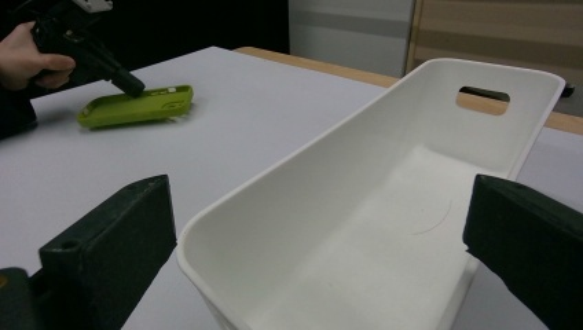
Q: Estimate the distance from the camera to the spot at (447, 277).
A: Roughly 196 mm.
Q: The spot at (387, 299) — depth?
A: About 187 mm.
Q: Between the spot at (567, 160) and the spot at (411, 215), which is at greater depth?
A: The spot at (567, 160), I'd say.
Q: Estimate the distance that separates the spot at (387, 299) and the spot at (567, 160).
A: Estimated: 244 mm.
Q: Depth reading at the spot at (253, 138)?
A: The depth is 363 mm.
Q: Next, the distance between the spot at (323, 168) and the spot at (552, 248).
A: They're about 129 mm apart.
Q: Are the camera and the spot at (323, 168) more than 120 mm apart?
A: yes
